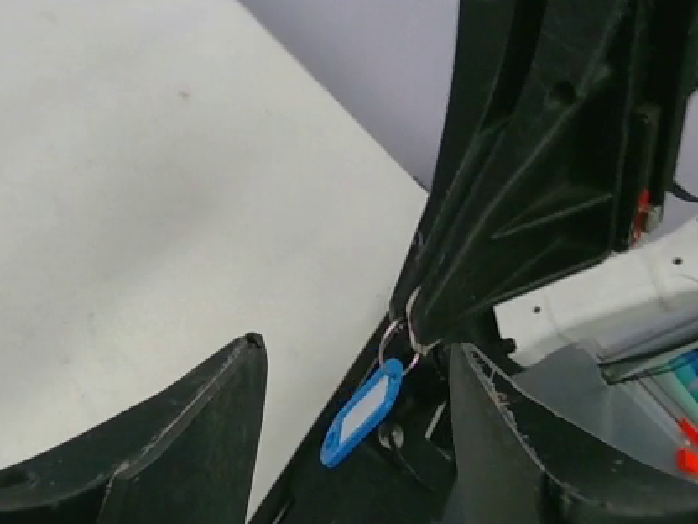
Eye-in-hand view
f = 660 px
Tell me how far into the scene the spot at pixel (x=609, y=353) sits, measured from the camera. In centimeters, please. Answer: about 92.0 cm
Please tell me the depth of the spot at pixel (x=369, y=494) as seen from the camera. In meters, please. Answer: about 0.606 m
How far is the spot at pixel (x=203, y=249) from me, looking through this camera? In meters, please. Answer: about 0.634 m
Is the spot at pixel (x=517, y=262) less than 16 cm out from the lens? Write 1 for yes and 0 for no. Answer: 0
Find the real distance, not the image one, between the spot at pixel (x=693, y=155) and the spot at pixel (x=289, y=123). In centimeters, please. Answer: about 47.5 cm
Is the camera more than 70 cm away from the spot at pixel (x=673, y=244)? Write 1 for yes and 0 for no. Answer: 0
